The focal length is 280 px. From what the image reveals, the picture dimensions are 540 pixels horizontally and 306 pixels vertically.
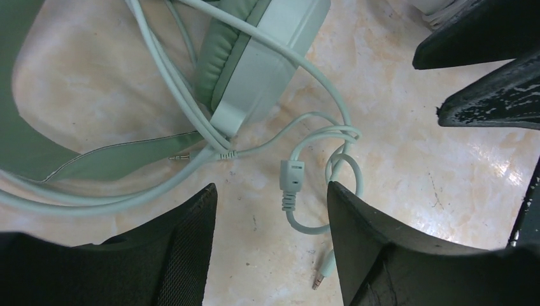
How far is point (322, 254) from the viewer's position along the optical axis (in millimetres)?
219

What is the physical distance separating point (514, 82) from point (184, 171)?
14.9cm

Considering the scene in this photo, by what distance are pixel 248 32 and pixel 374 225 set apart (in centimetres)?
9.3

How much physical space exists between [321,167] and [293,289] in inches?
3.82

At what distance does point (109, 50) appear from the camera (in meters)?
0.194

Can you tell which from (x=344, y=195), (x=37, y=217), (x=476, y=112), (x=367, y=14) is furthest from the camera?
(x=367, y=14)

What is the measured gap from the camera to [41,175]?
138mm

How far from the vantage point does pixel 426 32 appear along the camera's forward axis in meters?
0.269

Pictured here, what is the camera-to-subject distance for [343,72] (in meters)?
0.241

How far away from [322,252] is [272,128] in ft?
0.351

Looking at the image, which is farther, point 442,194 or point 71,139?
point 442,194

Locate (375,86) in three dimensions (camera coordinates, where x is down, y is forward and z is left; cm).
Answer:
(-6.0, 24.8, -9.1)

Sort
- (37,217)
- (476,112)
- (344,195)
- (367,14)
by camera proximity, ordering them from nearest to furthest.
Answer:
(476,112) < (344,195) < (37,217) < (367,14)

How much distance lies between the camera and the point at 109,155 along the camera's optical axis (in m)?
0.150

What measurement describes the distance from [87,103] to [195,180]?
9.0cm

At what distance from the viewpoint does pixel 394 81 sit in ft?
0.832

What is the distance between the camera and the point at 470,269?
0.039 m

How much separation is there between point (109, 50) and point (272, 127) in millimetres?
130

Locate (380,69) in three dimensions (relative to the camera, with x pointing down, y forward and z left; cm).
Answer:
(-7.7, 25.1, -9.7)

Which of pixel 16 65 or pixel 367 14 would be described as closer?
pixel 16 65

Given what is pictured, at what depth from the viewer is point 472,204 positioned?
0.263 m

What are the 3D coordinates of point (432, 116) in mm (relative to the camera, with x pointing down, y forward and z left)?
(-34, 261, -150)

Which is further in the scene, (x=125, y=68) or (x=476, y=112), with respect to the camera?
(x=125, y=68)
